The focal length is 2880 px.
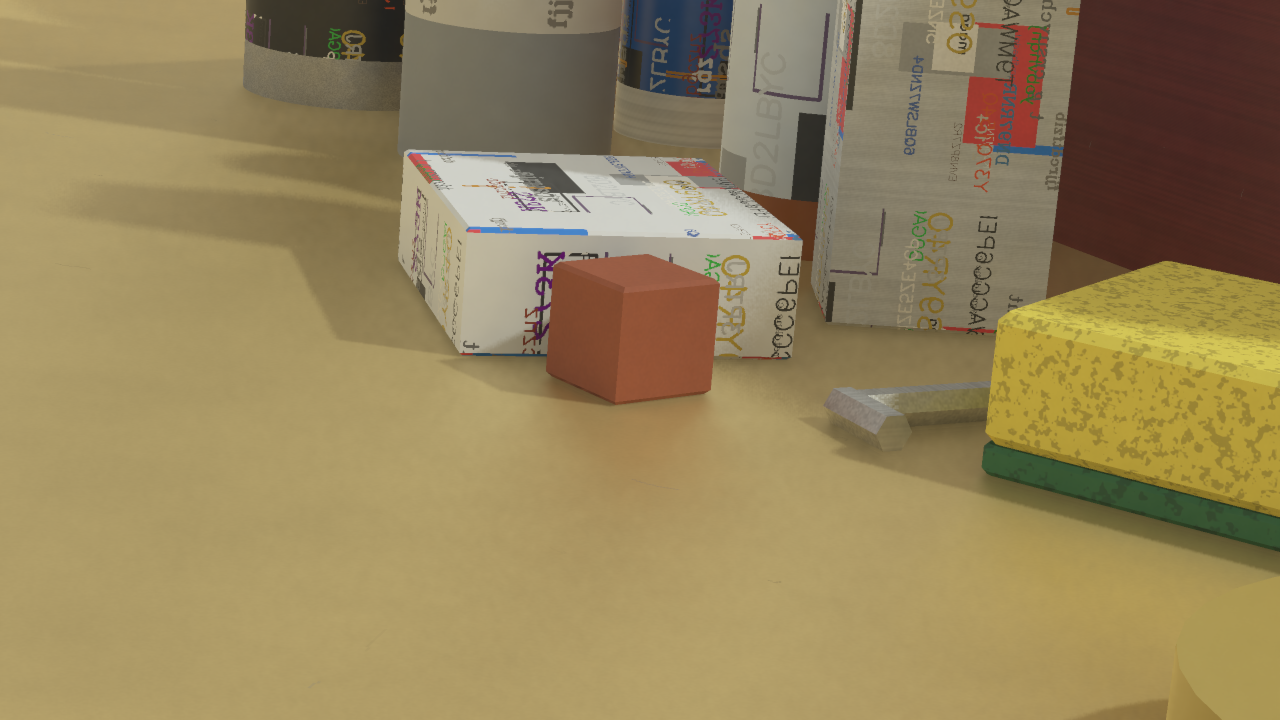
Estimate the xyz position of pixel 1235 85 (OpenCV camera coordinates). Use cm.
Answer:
(14.4, -6.6, 69.4)

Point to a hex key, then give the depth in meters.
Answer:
[905,410], 0.572 meters

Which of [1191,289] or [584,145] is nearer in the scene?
[1191,289]

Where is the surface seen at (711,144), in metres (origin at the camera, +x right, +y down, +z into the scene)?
(0.021, -0.064, 0.849)

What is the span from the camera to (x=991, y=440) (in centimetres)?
54.9

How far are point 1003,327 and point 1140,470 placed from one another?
0.04 metres

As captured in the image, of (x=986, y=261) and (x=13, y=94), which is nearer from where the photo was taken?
(x=986, y=261)

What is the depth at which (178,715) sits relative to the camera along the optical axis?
1.323 ft

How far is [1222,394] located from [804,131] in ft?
0.69

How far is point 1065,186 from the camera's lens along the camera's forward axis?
2.475 feet

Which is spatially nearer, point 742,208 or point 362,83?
point 742,208

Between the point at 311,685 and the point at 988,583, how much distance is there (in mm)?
127

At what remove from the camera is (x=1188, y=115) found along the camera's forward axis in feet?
2.33

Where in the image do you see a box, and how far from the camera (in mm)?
[584, 209], 621 mm

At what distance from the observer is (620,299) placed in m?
0.57

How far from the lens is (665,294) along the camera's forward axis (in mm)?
574

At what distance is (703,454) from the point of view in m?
0.55

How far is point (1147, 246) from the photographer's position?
727 millimetres

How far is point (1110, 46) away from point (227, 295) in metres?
0.24
